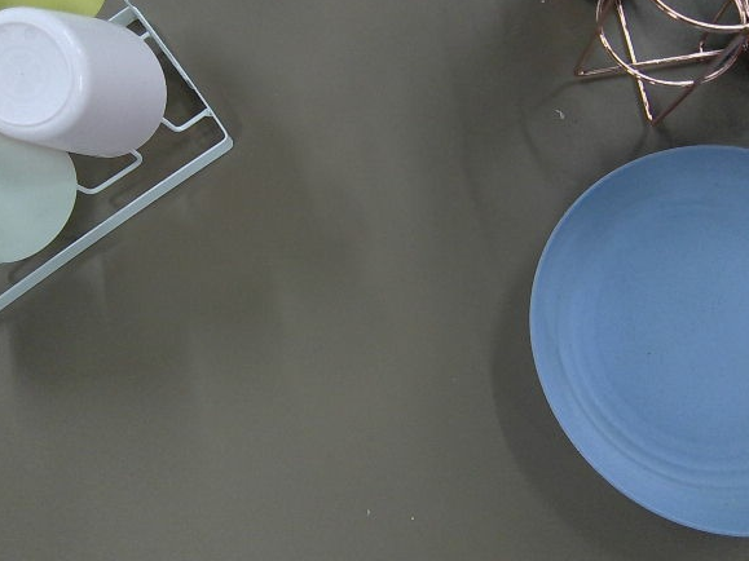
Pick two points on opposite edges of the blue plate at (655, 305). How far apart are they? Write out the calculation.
True span ~ 21.2 cm
Opposite edges: (655, 154), (655, 511)
Span in pixels = 511 - 154 = 357 px
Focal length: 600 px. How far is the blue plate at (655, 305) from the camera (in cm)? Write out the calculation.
Distance = focal length * true span / span in pixels = 600 * 21.2 / 357 = 35.6 cm
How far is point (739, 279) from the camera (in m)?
0.379
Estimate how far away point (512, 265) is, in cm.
39.2
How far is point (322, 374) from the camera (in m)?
0.386
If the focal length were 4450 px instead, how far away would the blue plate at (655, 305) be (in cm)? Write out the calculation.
Distance = focal length * true span / span in pixels = 4450 * 21.2 / 357 = 264.3 cm
